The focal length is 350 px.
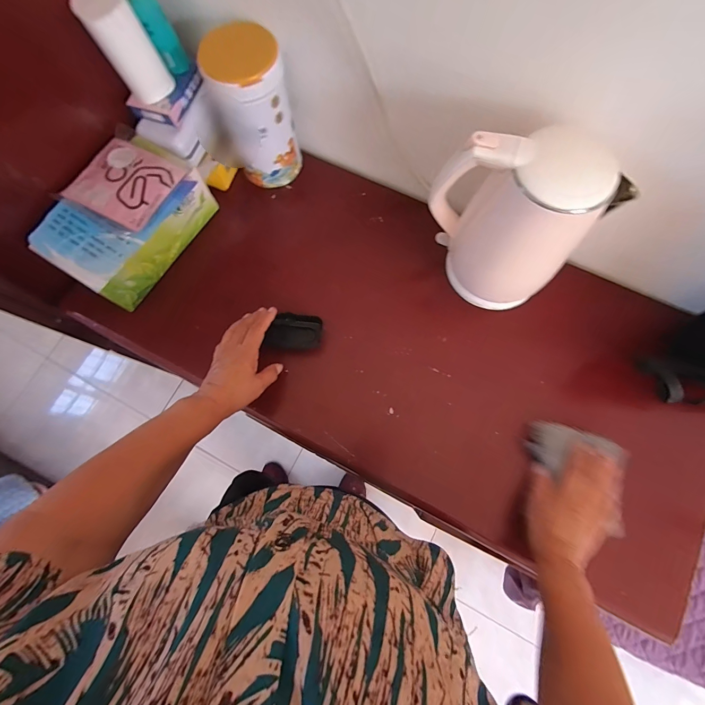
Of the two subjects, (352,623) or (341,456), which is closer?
(352,623)

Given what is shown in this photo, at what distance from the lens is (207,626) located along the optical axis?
0.642ft

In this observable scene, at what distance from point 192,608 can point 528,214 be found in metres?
0.479

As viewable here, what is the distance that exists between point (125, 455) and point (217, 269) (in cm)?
51.6

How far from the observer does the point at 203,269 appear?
74.5 cm

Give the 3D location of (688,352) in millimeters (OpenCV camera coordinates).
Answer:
(492, 0, 510)

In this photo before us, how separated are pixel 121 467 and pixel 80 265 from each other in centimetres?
30.4

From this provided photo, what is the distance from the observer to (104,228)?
483mm

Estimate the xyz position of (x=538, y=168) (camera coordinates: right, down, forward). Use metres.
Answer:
(0.192, -0.190, 0.359)

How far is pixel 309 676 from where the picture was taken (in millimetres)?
184

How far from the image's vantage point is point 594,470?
1.519 ft

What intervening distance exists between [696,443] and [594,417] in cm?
13.0

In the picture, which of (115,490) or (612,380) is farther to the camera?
(612,380)

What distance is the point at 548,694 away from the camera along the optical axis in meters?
0.328

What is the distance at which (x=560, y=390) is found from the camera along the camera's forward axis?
0.639 metres

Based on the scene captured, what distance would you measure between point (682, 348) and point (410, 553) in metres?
0.498

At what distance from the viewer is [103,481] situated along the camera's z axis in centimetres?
32.2

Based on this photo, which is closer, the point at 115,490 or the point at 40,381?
the point at 115,490

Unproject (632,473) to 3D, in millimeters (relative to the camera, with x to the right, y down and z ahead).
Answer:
(439, 190, 546)

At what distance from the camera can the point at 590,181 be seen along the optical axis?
35.3cm

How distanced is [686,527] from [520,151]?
0.541 metres

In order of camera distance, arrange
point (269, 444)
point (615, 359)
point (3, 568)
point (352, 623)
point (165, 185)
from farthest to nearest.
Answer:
point (269, 444) → point (615, 359) → point (165, 185) → point (3, 568) → point (352, 623)

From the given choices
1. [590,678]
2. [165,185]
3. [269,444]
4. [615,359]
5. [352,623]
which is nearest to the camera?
[352,623]
